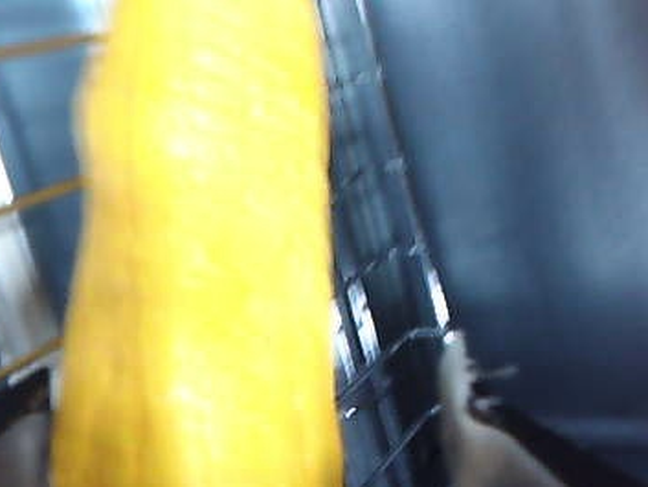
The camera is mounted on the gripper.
### For the TCP to reach the corn, what translation is needed in the TCP frame in metres? Roughly is fine.
0.01 meters to the left; 0.02 meters up; 0.01 meters back.

